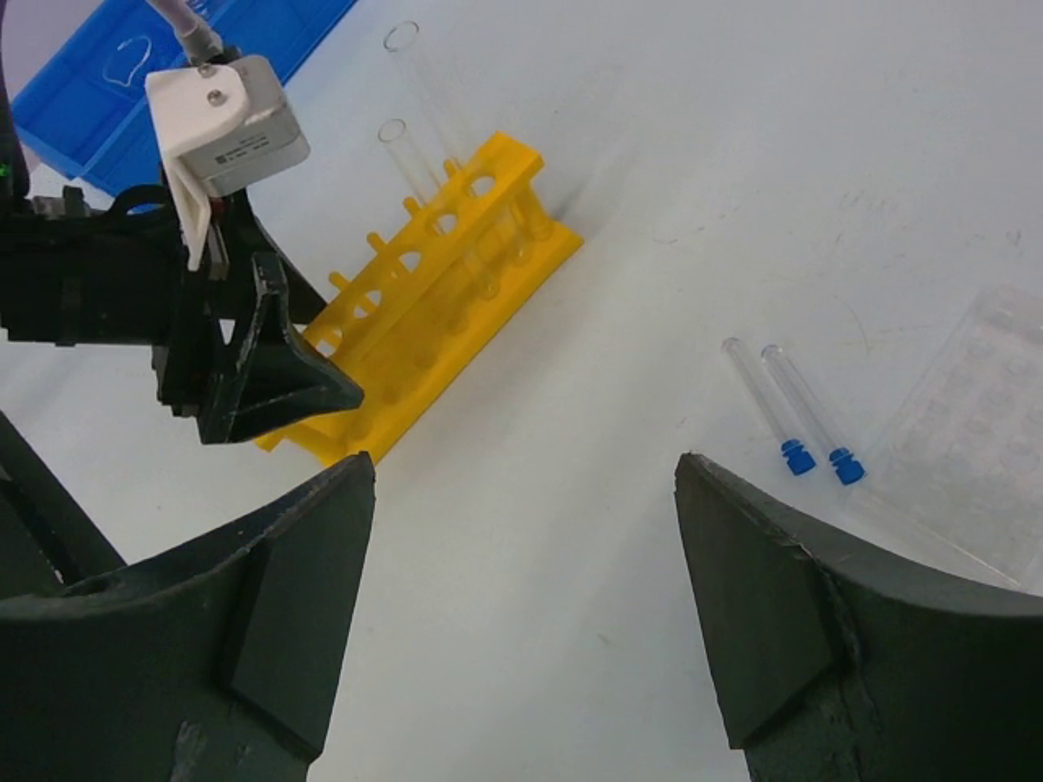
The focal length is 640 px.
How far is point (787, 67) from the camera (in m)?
0.45
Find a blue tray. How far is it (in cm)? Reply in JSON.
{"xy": [82, 114], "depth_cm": 65.9}
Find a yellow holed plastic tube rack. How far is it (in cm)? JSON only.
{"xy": [375, 325], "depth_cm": 36.5}
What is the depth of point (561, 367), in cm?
41.0
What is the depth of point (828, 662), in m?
0.07
